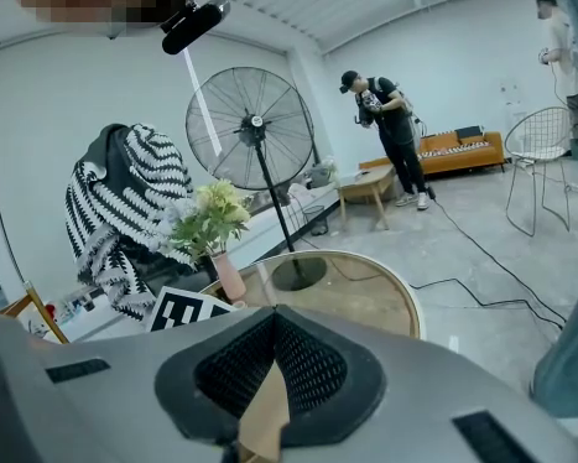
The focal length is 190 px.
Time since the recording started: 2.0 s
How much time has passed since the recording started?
2.0 seconds
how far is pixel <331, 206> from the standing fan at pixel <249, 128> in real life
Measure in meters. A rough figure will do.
1.7
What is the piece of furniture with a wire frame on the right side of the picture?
It is a white wire chair.
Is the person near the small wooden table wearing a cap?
Yes, a dark cap.
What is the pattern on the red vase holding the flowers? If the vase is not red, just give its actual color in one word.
Pink
